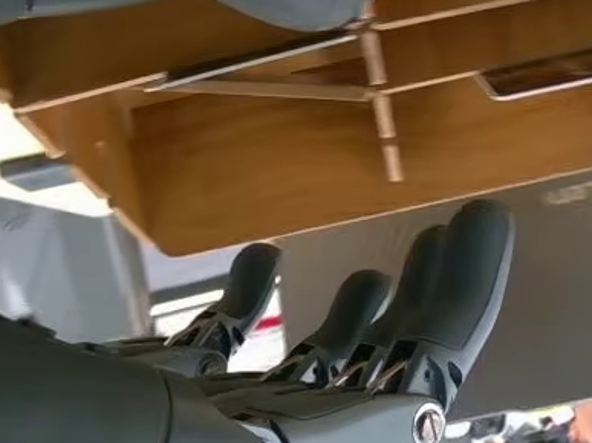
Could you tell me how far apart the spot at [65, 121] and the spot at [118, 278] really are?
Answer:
1415 mm
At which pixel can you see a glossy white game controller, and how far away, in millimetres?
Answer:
I don't see a glossy white game controller.
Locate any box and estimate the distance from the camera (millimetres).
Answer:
[248, 162], 258 mm
